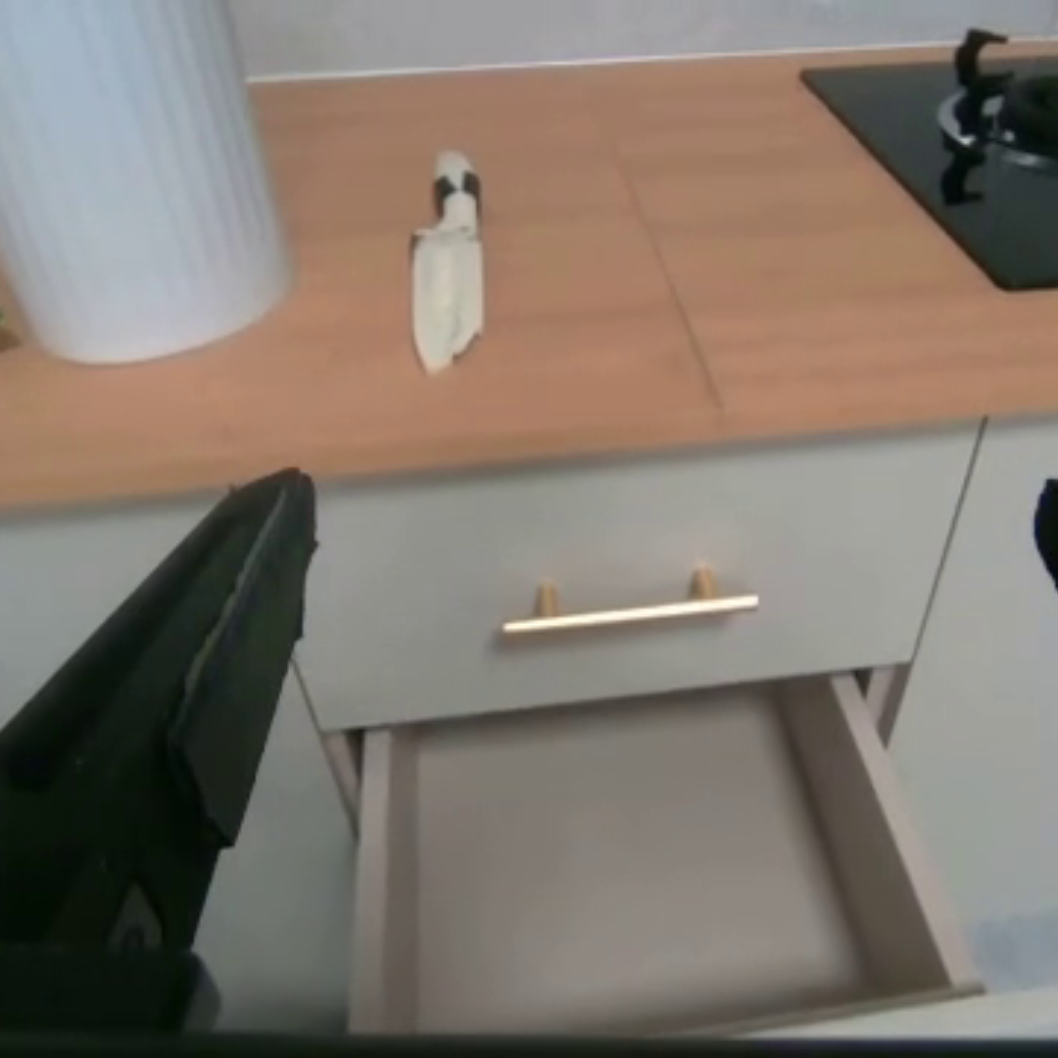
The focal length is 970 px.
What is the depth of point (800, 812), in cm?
63.1
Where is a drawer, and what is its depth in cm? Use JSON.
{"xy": [648, 865], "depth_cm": 61.2}
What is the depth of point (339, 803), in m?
0.580
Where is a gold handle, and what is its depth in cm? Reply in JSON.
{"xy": [706, 603], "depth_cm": 47.0}
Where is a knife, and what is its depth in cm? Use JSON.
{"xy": [451, 265], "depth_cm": 48.6}
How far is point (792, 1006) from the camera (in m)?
0.555
